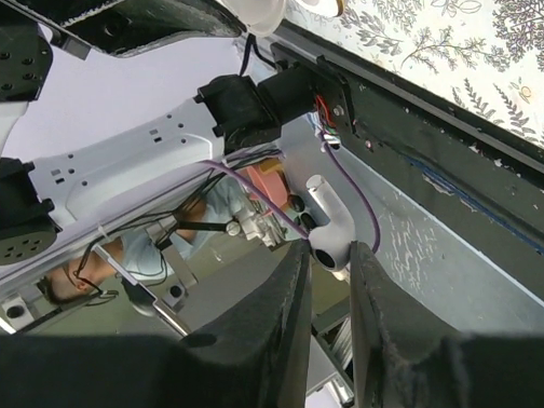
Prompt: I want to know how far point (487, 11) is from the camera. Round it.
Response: 28 centimetres

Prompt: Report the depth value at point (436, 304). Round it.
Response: 61 centimetres

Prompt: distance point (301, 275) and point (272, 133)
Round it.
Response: 49 centimetres

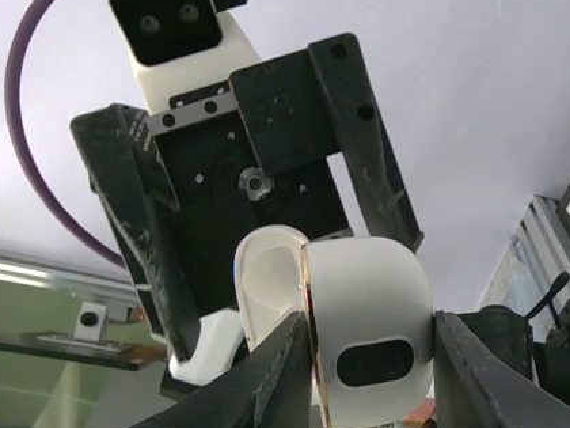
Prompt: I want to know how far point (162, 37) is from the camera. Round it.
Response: 28 centimetres

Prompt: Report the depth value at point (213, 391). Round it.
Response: 9 centimetres

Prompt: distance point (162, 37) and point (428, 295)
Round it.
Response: 20 centimetres

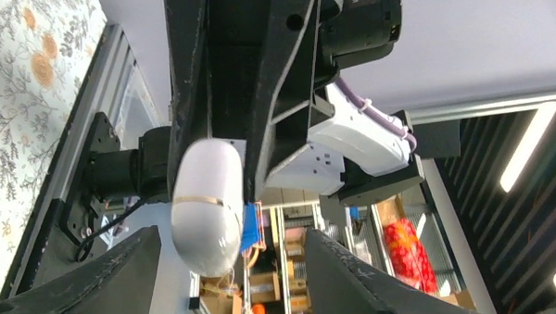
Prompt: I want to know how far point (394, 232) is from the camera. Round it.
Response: 418 centimetres

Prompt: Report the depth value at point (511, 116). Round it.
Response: 355 centimetres

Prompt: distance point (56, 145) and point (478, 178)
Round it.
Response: 434 centimetres

